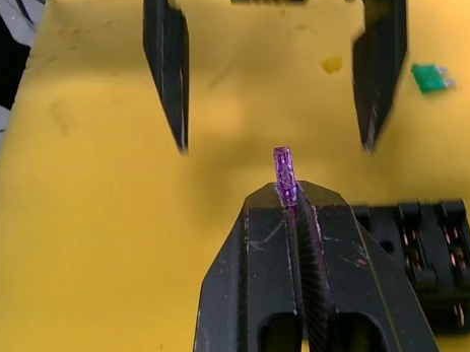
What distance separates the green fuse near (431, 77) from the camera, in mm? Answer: I'd estimate 202 mm.
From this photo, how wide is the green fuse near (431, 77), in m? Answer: 0.020 m or so.
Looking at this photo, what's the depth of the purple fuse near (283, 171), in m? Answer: The depth is 0.105 m.
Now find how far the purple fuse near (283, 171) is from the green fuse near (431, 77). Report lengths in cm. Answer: About 13.6 cm apart.
